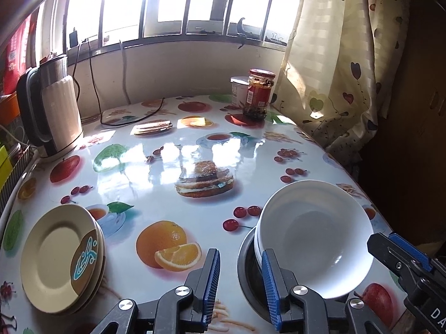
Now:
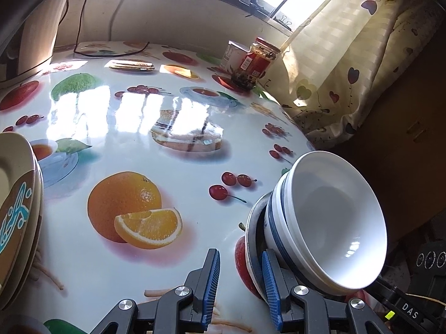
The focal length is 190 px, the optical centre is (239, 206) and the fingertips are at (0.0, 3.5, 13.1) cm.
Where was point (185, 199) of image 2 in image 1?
[204, 235]
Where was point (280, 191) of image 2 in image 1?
[260, 224]
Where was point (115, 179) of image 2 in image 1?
[152, 227]
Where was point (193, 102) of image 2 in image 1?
[208, 151]
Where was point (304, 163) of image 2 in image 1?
[284, 194]
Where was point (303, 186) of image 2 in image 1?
[286, 215]
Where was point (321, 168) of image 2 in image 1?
[307, 194]
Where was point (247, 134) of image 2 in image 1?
[258, 167]
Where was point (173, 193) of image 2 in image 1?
[195, 232]
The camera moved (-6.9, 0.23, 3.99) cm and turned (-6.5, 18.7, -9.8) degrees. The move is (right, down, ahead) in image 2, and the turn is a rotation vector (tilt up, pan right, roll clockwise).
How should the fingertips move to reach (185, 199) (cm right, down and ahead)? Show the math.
Match in image 1: (204, 235)
Lens distortion: small
Without the rotation = (204, 235) rotated by (6.5, -18.7, 9.8) degrees = (131, 203)
Shift in x = 131 - 185 = -54 px
Pixels from centre = 131 - 239 = -108 px
Depth = (focal length * move right - pixels from centre * move ahead) / shift = (190 * (-6.9) - (-108) * 3.99) / (-54) = (-1311 - (-430.92)) / (-54) = -880.08 / (-54) = 16.3 cm
Right of the camera = (x - centre x) * depth / focal length = (185 - 239) * 16.3 / 190 = -4.6 cm
Down from the camera = (y - centre y) * depth / focal length = (199 - 206) * 16.3 / 190 = -0.6 cm
Offset = (right, down, depth) - fingertips = (-4.6, -0.6, 16.3) - (0.0, 3.5, 13.1) = (-4.6, -4.1, 3.2) cm
Is that point where the fingertips would close? no
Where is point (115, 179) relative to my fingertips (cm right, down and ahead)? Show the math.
Match in image 1: (152, 227)
Lens distortion: too large to triangulate
Depth by eye ~ 13.5 cm
Right of the camera ~ -10.5 cm
Down from the camera ~ -2.3 cm
Offset = (right, down, depth) - fingertips = (-10.5, -2.3, 13.5) - (0.0, 3.5, 13.1) = (-10.5, -5.8, 0.4) cm
Is that point where the fingertips would close? no
